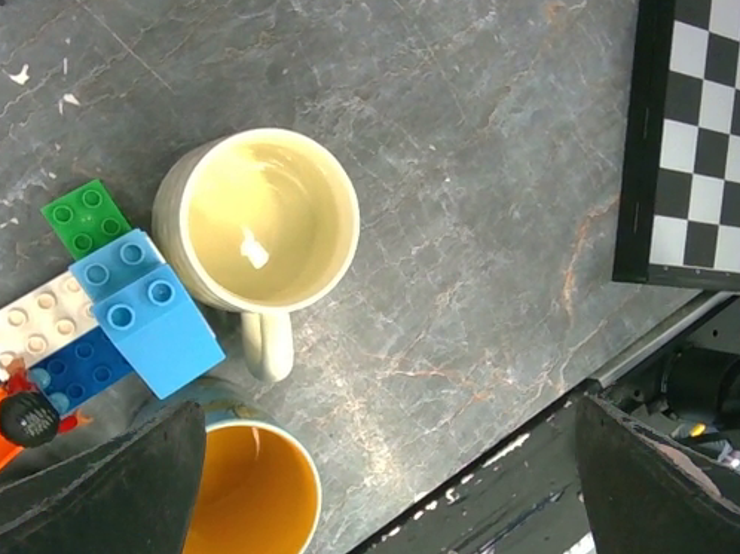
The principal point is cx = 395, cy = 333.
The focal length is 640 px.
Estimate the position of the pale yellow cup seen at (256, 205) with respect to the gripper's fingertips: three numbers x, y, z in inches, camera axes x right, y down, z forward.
(-3.2, -3.8, 9.5)
